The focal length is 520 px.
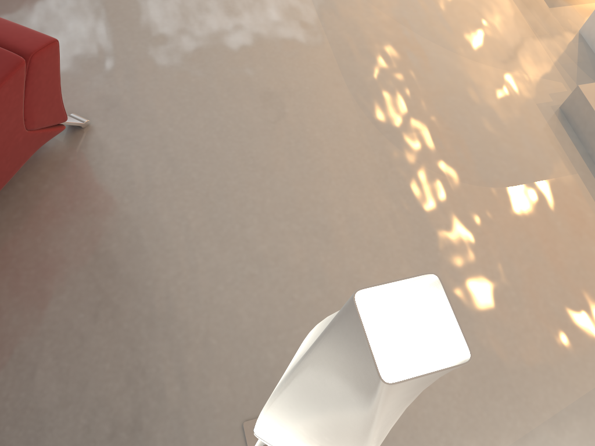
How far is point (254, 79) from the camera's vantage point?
306 centimetres

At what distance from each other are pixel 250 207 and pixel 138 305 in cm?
73

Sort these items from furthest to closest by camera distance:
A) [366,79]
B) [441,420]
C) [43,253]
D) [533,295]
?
1. [366,79]
2. [533,295]
3. [43,253]
4. [441,420]

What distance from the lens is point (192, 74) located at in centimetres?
303

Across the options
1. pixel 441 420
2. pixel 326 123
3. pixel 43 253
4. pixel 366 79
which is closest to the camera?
pixel 441 420

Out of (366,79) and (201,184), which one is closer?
(201,184)

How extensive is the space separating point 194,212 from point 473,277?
4.75 ft

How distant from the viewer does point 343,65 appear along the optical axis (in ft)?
10.5

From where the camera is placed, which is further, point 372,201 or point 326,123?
point 326,123

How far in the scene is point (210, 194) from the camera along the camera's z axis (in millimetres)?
2667

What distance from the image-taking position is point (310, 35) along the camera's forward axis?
3281 millimetres

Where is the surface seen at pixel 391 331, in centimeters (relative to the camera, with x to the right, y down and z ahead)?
(15, 18, 83)

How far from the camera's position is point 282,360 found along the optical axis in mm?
2313

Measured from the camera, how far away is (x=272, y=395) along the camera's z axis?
91 centimetres

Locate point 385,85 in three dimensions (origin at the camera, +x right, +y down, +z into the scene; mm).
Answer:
(538, -840, 3151)

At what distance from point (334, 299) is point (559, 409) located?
1129 mm

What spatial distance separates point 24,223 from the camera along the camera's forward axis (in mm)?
2484

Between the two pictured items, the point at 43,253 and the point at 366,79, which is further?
the point at 366,79

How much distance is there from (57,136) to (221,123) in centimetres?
87

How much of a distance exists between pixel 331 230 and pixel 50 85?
4.81ft

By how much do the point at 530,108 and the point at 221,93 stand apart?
190 centimetres

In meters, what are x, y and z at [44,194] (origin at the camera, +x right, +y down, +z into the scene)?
(-1.26, -0.14, 2.57)

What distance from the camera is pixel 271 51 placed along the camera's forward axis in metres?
3.18
